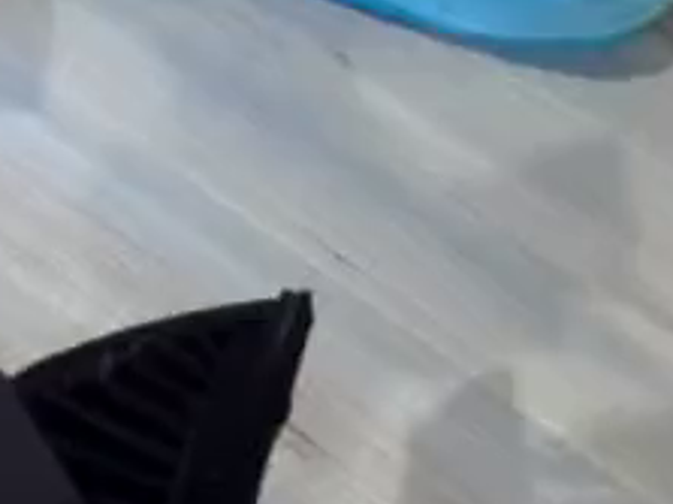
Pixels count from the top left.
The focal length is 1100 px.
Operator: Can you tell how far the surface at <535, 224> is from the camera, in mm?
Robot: 411 millimeters
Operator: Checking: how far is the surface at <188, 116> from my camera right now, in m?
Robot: 0.44 meters
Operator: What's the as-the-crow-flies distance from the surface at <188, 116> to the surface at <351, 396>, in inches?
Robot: 5 inches
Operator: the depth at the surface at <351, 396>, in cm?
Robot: 42 centimeters
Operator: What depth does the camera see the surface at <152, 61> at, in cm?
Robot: 45 centimeters
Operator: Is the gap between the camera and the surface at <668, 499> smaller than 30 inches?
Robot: yes
